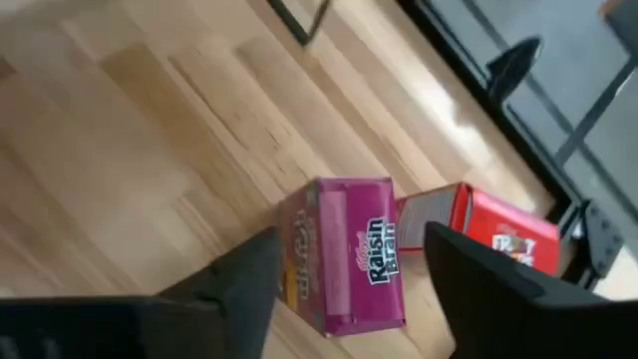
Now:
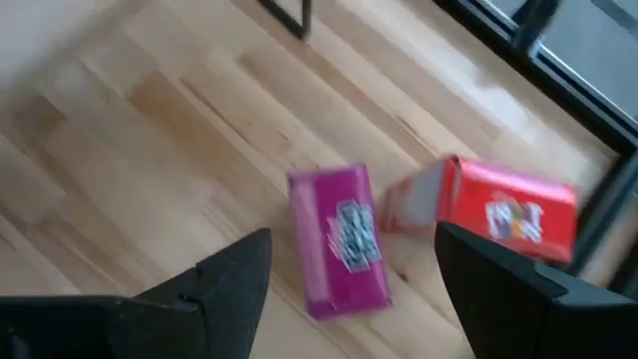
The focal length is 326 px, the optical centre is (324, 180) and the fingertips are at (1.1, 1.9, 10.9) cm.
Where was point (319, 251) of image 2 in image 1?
[344, 260]
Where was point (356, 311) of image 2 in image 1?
[368, 330]
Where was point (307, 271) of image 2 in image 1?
[328, 282]
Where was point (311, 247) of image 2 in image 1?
[335, 257]
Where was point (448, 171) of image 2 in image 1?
[461, 198]
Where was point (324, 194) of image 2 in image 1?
[353, 204]
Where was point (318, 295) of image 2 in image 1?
[338, 309]
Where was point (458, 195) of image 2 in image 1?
[469, 222]
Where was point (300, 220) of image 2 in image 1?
[326, 227]
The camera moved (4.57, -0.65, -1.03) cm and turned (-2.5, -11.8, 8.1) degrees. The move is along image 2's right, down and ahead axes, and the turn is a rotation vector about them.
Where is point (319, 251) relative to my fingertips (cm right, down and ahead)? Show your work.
In image 1: (344, 260)
Lens distortion: small
With the camera's turn undone = (344, 260) rotated by (2.5, 11.8, -8.1) degrees = (423, 239)
Shift in x = 423 - 319 = 104 px
Pixels from centre = 423 - 324 = 99 px
Depth = (focal length · move right - pixels from centre · move ahead) / shift = (326 · 4.57 - 99 · (-1.03)) / 104 = (1489.82 - (-101.97)) / 104 = 1591.79 / 104 = 15.3 cm
Right of the camera = (x - centre x) · depth / focal length = (319 - 324) · 15.3 / 326 = -0.2 cm
Down from the camera = (y - centre y) · depth / focal length = (251 - 180) · 15.3 / 326 = 3.3 cm
From the fingertips = (right, down, depth) - fingertips = (-0.2, 3.3, 15.3) - (1.1, 1.9, 10.9) = (-1.3, 1.4, 4.4) cm
Would the fingertips close on that exact spot? no
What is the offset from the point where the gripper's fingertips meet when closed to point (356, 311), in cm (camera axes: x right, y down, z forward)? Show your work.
In image 1: (368, 330)
Lens distortion: small
With the camera's turn undone = (368, 330) rotated by (2.5, 11.8, -8.1) degrees = (459, 308)
Shift in x = 459 - 356 = 103 px
Pixels from centre = 459 - 324 = 135 px
Depth = (focal length · move right - pixels from centre · move ahead) / shift = (326 · 4.57 - 135 · (-1.03)) / 103 = (1489.82 - (-139.05)) / 103 = 1628.87 / 103 = 15.8 cm
Right of the camera = (x - centre x) · depth / focal length = (356 - 324) · 15.8 / 326 = 1.6 cm
Down from the camera = (y - centre y) · depth / focal length = (311 - 180) · 15.8 / 326 = 6.3 cm
From the fingertips = (right, down, depth) - fingertips = (1.6, 6.3, 15.8) - (1.1, 1.9, 10.9) = (0.5, 4.4, 4.9) cm
Would the fingertips close on that exact spot? no
